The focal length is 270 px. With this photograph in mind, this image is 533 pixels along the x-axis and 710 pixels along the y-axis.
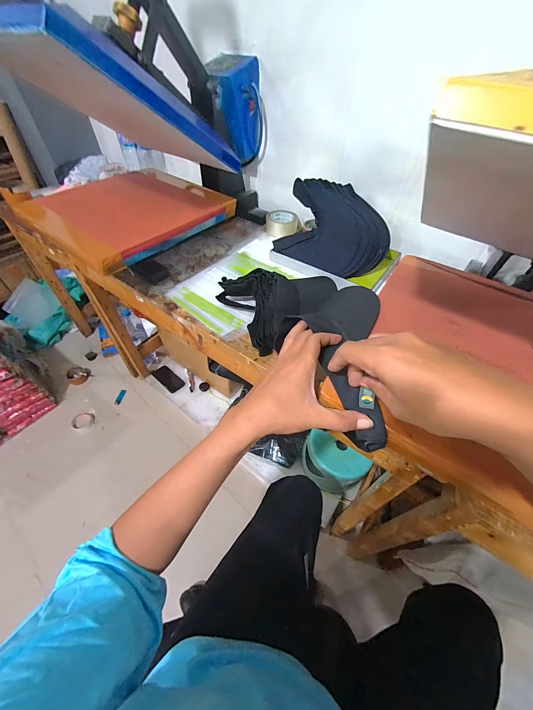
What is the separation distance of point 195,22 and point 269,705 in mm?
1291

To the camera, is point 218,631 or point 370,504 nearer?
point 218,631

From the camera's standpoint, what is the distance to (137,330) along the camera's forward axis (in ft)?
4.513

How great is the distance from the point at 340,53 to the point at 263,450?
1131 millimetres

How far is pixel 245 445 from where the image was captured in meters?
0.315

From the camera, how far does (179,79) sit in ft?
2.034

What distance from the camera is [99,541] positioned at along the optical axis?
32.1cm

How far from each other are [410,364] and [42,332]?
1815 millimetres

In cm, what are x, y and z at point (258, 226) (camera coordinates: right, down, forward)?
(-2.8, -42.3, 89.9)

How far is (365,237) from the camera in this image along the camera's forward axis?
66.6 centimetres

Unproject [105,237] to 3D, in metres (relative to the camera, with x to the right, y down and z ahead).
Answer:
(-0.459, -0.335, 0.777)

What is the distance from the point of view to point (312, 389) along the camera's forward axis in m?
0.329

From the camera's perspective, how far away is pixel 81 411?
1.229 metres

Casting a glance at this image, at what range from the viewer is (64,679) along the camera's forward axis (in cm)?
20.3

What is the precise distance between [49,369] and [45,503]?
2.453 ft

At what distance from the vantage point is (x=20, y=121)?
1.109 metres

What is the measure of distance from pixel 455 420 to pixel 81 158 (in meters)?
1.654

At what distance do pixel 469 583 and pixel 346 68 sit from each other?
1298 millimetres

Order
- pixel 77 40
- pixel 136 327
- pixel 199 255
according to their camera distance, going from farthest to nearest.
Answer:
pixel 136 327 → pixel 199 255 → pixel 77 40

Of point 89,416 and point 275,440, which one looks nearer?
point 275,440

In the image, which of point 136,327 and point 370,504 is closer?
point 370,504

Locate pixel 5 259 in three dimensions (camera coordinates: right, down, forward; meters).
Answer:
(-1.368, -0.500, 1.428)

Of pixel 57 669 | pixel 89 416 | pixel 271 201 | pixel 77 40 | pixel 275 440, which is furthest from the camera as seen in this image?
pixel 89 416
